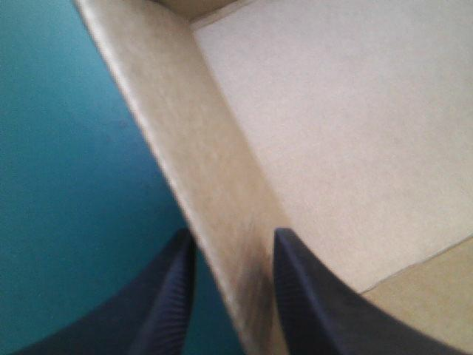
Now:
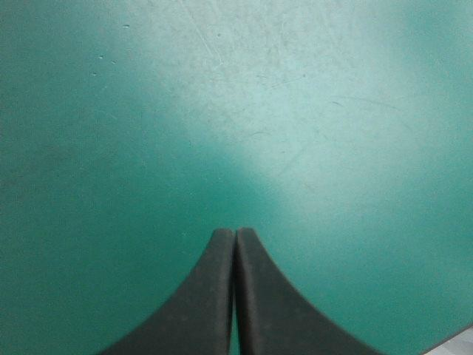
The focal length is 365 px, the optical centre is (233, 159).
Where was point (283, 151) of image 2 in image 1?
out of view
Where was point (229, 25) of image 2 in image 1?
out of view
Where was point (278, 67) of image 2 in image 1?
out of view
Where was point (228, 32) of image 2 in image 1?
out of view
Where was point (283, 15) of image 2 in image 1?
out of view
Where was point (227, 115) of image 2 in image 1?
out of view
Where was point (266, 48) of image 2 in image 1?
out of view
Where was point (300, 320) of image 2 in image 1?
on the gripper
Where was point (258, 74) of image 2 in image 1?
out of view
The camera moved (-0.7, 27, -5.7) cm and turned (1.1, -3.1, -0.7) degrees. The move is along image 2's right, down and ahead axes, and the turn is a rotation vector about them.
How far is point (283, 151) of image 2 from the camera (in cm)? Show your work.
Same point in image 1: out of view, so can't triangulate
Depth ≈ 26.9 cm
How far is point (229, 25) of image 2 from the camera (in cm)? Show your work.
Same point in image 1: out of view, so can't triangulate
Depth ≈ 26.8 cm
